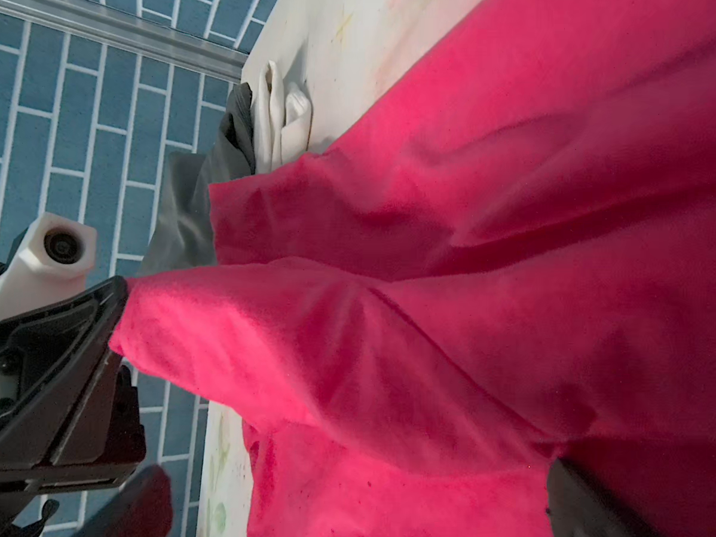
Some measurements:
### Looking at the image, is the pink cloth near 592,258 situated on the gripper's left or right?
right

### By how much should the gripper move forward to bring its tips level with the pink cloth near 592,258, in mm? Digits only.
17

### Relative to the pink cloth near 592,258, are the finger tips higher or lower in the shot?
lower

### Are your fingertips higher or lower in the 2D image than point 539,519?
higher

